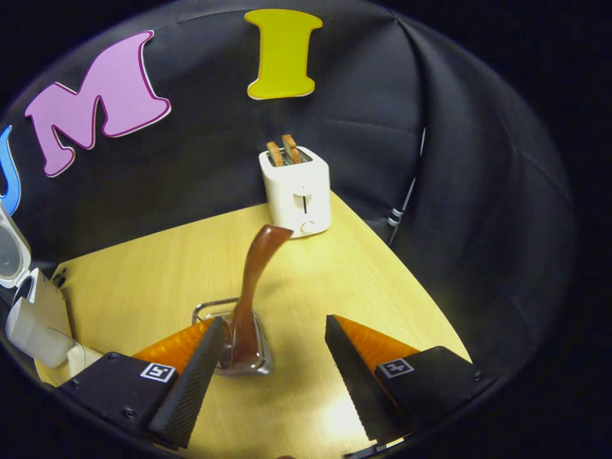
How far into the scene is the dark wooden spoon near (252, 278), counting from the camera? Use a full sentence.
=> From the viewpoint of this photo, the dark wooden spoon near (252, 278) is 17.6 centimeters away.
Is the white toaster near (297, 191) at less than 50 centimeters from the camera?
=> yes
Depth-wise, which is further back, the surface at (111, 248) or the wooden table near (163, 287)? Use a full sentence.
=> In this photo, of the surface at (111, 248) and the wooden table near (163, 287), the more distant one is the surface at (111, 248).
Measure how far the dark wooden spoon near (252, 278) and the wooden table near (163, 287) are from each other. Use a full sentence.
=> From the dark wooden spoon near (252, 278) to the wooden table near (163, 287) it is 29.8 centimeters.
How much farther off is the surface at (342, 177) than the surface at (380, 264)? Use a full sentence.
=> The front-to-back separation from the surface at (380, 264) back to the surface at (342, 177) is 20.4 centimeters.
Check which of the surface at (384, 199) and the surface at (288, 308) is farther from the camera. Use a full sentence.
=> Checking the surface at (384, 199) against the surface at (288, 308), the farther from the camera turns out to be the surface at (384, 199).
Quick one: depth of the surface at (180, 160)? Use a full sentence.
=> Seen from the camera, the surface at (180, 160) lies at a depth of 37.2 centimeters.
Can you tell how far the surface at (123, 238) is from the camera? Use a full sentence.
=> Seen from the camera, the surface at (123, 238) lies at a depth of 42.8 centimeters.
